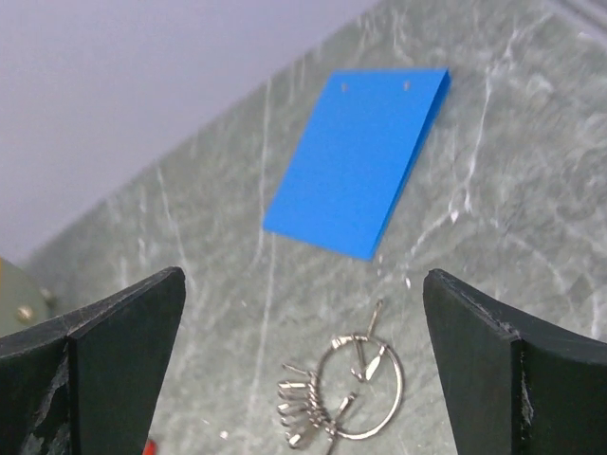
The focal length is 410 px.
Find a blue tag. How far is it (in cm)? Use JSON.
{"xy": [375, 113], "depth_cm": 47.3}
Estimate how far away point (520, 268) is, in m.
0.327
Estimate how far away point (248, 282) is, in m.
0.468
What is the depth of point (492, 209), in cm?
36.2
